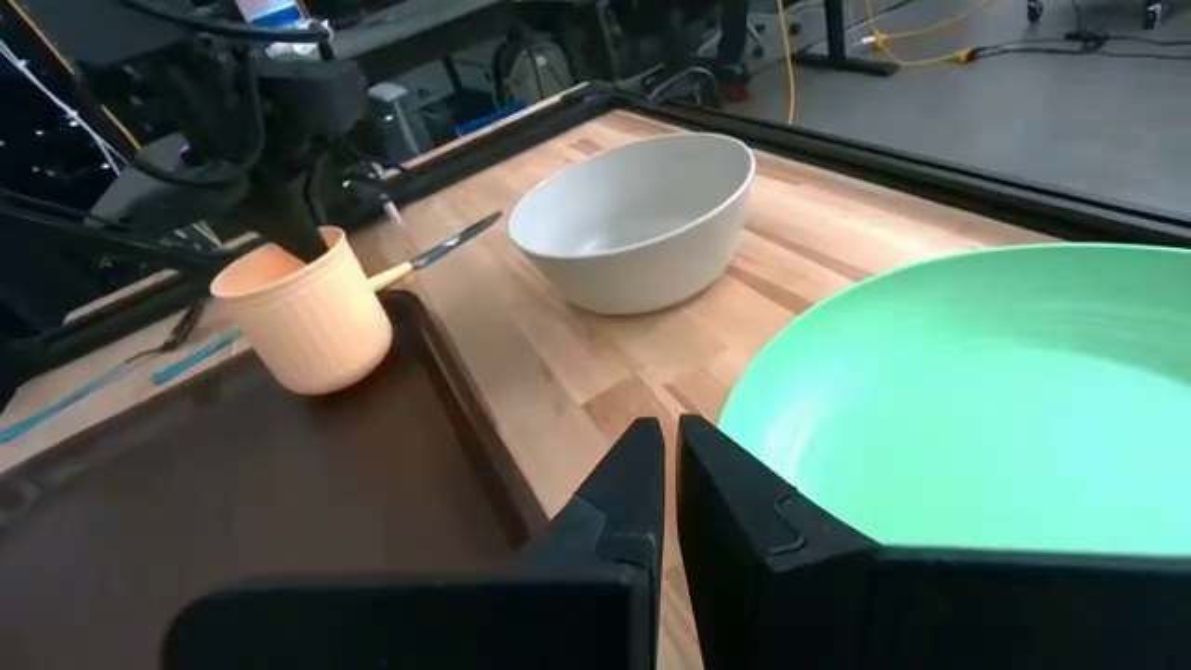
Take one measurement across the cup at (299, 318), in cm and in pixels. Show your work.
True size ≈ 8.3 cm
Edge pixels: (250, 343), (369, 284)
Apparent size = sqrt((369 - 250)^2 + (343 - 284)^2) = 133 px
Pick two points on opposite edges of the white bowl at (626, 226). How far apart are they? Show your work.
True size ≈ 13.2 cm
Edge pixels: (534, 262), (745, 192)
Apparent size = sqrt((745 - 534)^2 + (262 - 192)^2) = 222 px
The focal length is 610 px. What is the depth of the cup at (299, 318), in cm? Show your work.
Depth = focal length * true size / apparent size = 610 * 8.3 / 133 = 38.1 cm
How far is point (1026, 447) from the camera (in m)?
0.246
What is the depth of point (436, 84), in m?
3.803
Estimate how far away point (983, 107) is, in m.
2.570
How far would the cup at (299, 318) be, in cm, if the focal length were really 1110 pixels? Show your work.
Depth = focal length * true size / apparent size = 1110 * 8.3 / 133 = 69.3 cm
